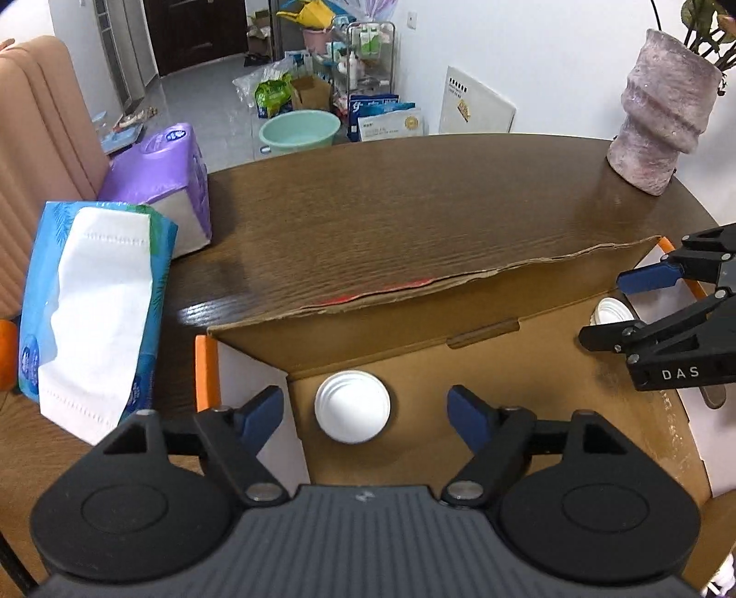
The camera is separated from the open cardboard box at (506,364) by 211 millimetres.
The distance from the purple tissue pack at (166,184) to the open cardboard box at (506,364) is 276 millimetres.
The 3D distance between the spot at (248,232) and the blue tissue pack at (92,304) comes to 157 millimetres.
